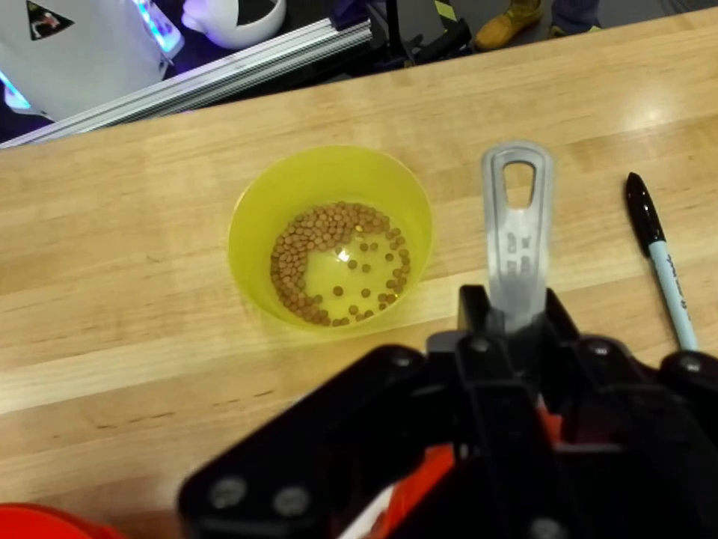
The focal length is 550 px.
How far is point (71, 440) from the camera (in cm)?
31.8
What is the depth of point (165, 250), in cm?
36.3
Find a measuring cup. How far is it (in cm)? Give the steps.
Pixel: (519, 262)
Edges: (517, 141), (517, 329)
Apparent size = 329 - 141 = 188 px
Physical size ≈ 5.1 cm
Distance from the camera = focal length * physical size / apparent size = 550 * 5.1 / 188 = 14.9 cm
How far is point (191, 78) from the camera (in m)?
0.527
